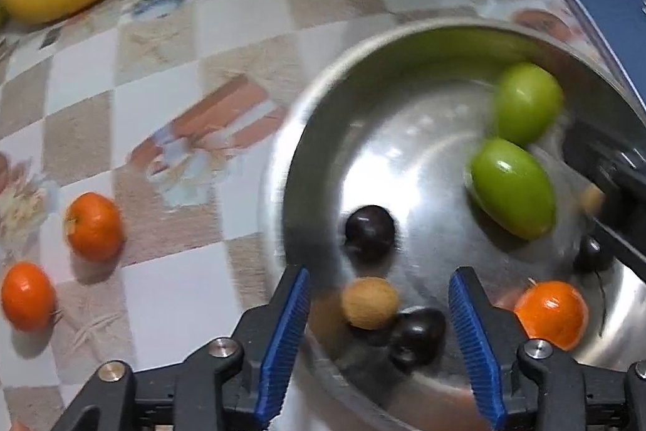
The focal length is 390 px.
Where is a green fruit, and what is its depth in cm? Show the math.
Position in the image: (510, 186)
Opposite edges: (491, 218), (538, 161)
Apparent size = sqrt((538 - 491)^2 + (218 - 161)^2) = 74 px
True size ≈ 3.6 cm
Depth = focal length * true size / apparent size = 390 * 3.6 / 74 = 19.0 cm
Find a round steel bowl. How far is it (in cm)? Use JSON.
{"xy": [388, 126], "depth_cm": 21.6}
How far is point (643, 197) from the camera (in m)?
0.069
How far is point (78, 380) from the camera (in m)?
0.146
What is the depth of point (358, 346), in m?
0.166
